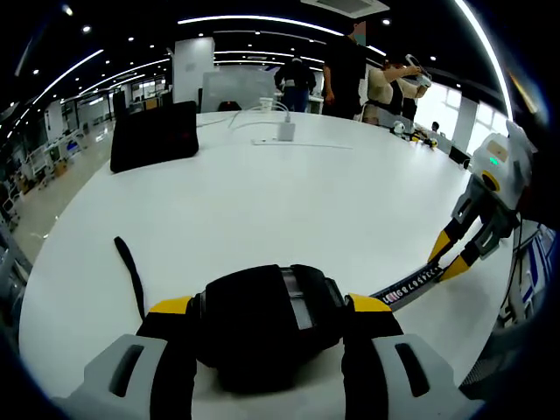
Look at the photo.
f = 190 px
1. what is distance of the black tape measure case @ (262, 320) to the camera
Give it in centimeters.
6.4 centimeters
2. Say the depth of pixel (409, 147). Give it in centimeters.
76.6 centimeters
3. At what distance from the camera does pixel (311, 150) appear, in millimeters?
451 millimeters
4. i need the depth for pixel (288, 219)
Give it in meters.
0.239 meters
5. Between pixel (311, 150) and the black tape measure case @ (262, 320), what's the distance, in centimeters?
44.6 centimeters
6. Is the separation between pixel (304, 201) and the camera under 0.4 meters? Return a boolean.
true
